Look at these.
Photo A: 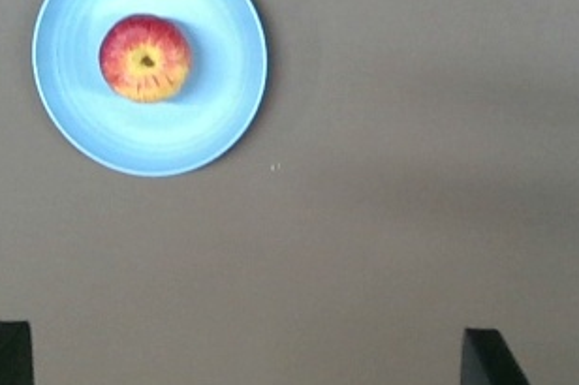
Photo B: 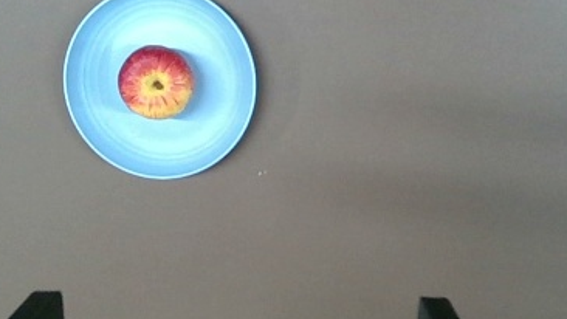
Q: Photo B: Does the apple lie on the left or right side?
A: Left.
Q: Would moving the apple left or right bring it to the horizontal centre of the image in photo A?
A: Right.
